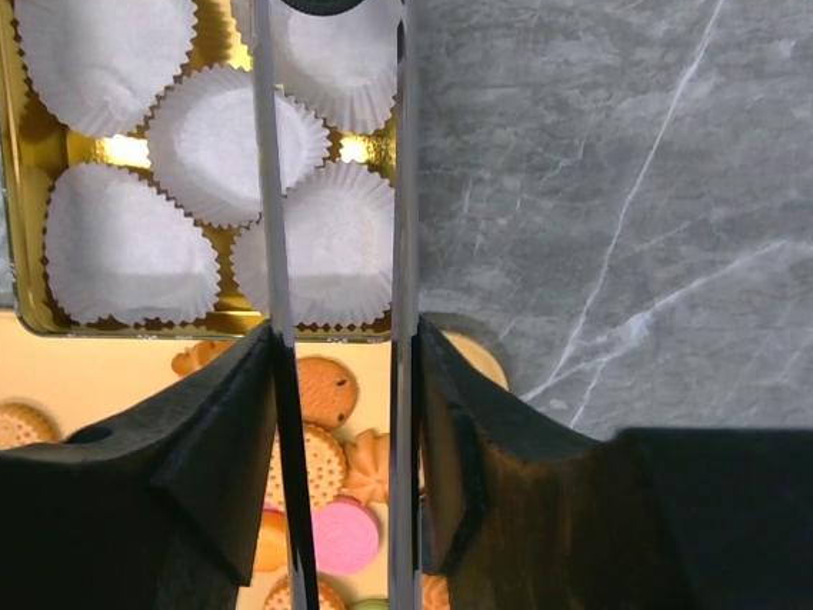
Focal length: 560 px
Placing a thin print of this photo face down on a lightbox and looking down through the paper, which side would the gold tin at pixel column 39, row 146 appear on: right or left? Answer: Right
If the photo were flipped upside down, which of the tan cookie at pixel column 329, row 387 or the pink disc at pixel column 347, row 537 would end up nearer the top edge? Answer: The pink disc
